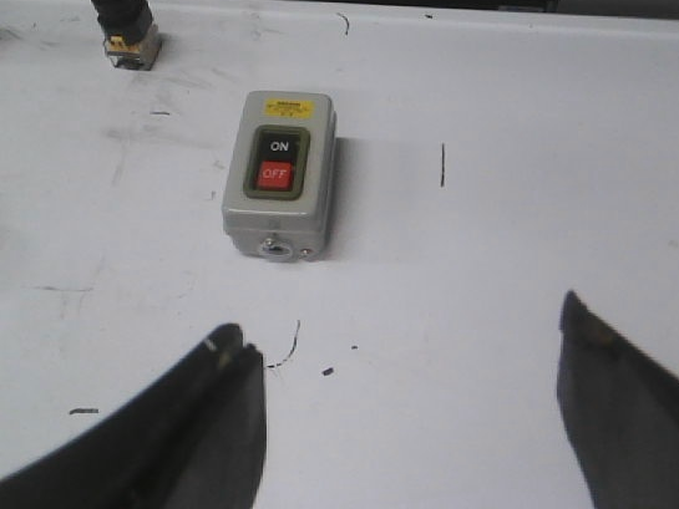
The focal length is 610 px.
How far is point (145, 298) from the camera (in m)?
0.37
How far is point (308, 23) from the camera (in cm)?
50.4
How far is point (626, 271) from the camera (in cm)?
38.4
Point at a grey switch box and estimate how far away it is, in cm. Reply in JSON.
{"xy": [275, 204], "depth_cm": 34.5}
